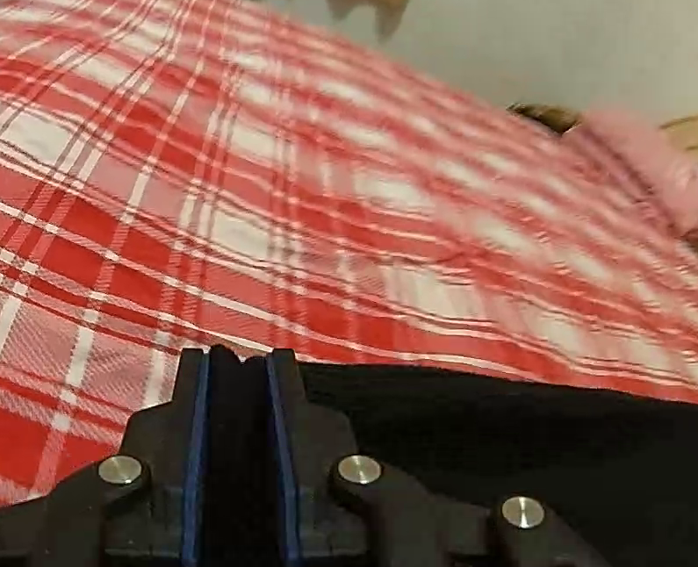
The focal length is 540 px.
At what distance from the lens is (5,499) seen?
148 millimetres

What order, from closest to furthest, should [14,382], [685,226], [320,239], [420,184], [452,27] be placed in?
[14,382] < [320,239] < [420,184] < [685,226] < [452,27]

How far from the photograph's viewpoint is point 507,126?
127.3 cm

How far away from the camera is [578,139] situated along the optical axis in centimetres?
153.3

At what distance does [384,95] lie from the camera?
895 millimetres

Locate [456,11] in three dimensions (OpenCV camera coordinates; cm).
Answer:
(50.0, -110.3, 203.3)

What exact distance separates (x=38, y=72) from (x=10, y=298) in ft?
0.84

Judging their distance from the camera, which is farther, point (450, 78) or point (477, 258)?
point (450, 78)

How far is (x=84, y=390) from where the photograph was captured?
0.20 metres

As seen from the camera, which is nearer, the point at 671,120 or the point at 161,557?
the point at 161,557

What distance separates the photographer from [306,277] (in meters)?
0.37

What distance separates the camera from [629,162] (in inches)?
52.87

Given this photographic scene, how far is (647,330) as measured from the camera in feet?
2.05

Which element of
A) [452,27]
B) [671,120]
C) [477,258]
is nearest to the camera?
[477,258]

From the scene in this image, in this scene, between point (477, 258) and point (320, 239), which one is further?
point (477, 258)

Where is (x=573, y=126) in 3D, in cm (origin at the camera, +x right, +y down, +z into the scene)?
(75.7, -47.9, 161.4)

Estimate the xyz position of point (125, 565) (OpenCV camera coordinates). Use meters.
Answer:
(-0.028, 0.039, 0.062)

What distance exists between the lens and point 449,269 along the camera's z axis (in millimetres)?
482

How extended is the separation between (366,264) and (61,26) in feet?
1.41

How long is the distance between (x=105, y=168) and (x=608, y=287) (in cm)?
62.3

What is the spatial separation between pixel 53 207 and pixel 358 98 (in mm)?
610

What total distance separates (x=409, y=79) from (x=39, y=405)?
3.823 feet

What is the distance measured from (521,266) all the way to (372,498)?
53.3 centimetres
